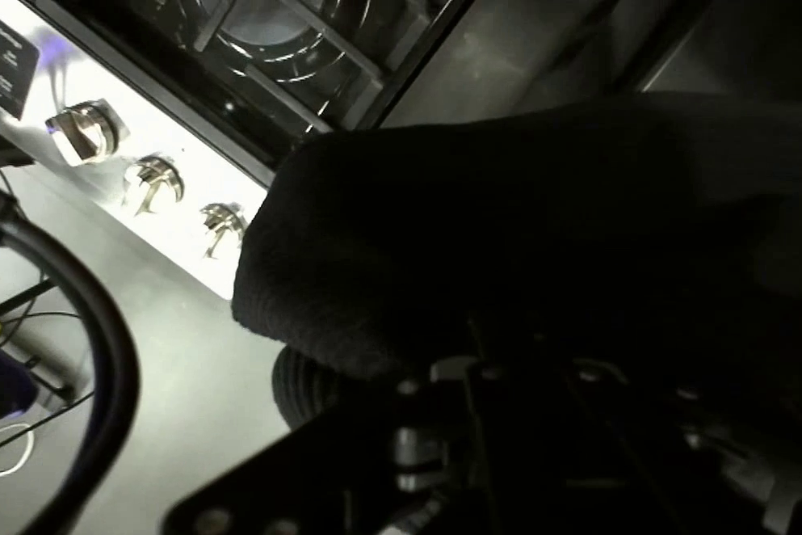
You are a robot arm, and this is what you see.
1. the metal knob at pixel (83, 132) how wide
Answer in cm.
The width of the metal knob at pixel (83, 132) is 4.9 cm.
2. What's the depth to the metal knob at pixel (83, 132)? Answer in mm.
The metal knob at pixel (83, 132) appears at a camera distance of 512 mm.
